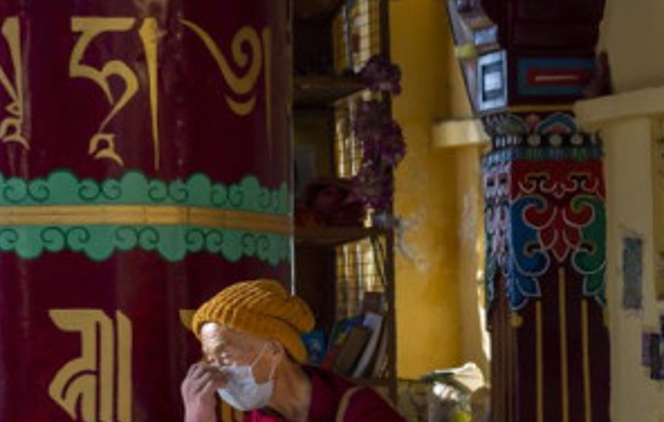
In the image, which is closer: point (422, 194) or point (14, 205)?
point (14, 205)

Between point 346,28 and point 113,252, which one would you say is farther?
point 346,28

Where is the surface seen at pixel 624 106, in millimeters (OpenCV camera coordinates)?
(888, -317, 8872)

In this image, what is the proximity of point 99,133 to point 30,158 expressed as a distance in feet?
0.49

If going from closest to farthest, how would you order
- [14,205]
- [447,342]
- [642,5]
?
[14,205] → [642,5] → [447,342]

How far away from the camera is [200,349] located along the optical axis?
5.94 meters

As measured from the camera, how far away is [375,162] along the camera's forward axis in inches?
371

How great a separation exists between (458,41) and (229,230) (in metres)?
3.60

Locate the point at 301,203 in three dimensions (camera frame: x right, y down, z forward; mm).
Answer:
(-99, -26, 9461)

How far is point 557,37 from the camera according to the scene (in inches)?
358

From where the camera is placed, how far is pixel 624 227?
357 inches

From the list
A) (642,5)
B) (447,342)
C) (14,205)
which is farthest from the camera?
(447,342)

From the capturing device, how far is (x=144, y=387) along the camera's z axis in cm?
587

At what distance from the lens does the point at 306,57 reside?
978cm

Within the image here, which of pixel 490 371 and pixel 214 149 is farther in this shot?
pixel 490 371

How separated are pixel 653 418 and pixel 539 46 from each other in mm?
1210

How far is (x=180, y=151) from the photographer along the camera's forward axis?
590 centimetres

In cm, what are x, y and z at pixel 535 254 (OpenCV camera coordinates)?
(63, 14, 907)

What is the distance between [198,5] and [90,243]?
54cm

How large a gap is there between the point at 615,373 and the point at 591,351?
11 centimetres

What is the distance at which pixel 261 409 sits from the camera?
5.92 meters

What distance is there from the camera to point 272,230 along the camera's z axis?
610 centimetres

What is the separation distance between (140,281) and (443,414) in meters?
4.28
